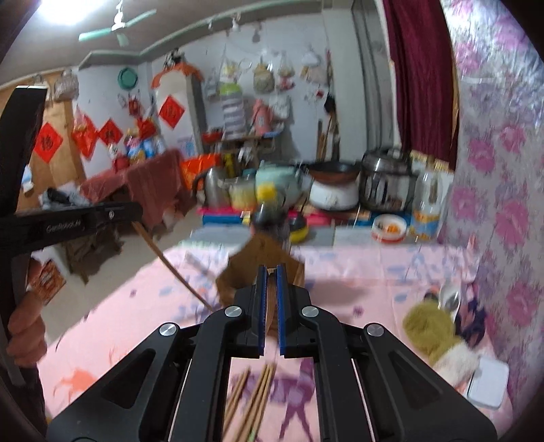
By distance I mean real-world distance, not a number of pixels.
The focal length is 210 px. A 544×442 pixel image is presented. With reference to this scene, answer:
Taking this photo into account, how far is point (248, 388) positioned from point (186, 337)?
30.0 centimetres

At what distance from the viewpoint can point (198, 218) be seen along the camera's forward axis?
2166 millimetres

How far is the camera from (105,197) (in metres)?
1.46

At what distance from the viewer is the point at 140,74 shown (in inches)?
82.73

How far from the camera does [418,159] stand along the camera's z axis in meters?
0.76

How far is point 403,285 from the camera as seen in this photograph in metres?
0.42

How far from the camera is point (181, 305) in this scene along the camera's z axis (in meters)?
0.45

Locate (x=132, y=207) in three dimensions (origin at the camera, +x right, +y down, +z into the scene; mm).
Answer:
(-125, -9, 157)

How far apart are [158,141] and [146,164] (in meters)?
0.37

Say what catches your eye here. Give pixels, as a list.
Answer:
- wooden chopstick (170, 262)
- white flat box (488, 383)

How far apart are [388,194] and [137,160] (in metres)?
1.89

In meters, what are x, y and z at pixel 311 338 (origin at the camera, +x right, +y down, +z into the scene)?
(0.015, 0.045, 0.067)

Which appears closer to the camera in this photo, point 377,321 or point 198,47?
point 377,321

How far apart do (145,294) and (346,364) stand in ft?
1.98

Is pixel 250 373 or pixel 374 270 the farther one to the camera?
pixel 374 270

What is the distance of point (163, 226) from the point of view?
202.5 centimetres

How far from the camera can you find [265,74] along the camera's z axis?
196.5 centimetres

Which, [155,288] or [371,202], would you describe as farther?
[371,202]
